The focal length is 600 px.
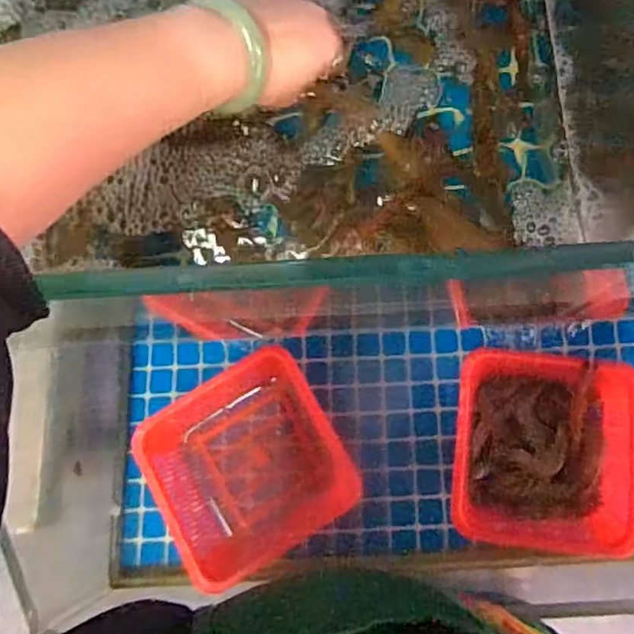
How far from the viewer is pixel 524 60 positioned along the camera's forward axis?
39.8 cm

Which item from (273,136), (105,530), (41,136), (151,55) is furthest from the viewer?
(105,530)

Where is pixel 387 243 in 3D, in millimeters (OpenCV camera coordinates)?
(48, -50, 395)

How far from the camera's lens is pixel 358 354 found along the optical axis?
75.8cm

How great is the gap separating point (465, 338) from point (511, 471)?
15.8 centimetres

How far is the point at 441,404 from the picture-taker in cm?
72.9

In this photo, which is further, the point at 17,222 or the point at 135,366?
the point at 135,366

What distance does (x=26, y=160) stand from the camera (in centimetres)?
25.8

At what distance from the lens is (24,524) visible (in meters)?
0.647

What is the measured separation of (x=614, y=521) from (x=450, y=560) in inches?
7.16

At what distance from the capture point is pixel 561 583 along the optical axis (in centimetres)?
68.9

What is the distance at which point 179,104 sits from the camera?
32.0 cm

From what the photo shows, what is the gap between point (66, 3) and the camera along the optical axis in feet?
1.384

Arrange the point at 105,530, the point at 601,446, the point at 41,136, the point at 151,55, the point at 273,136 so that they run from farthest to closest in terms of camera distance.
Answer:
the point at 105,530, the point at 601,446, the point at 273,136, the point at 151,55, the point at 41,136

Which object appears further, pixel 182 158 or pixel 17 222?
pixel 182 158

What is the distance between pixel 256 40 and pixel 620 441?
1.788 feet

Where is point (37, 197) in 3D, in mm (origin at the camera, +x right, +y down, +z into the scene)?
(-116, -53, 269)

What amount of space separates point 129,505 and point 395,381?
13.37 inches

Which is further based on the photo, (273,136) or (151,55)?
(273,136)

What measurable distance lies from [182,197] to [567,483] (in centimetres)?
52.2

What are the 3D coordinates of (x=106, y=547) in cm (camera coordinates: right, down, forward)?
(-22.3, 24.3, 74.4)

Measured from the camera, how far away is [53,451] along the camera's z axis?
672mm

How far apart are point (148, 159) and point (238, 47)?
96mm
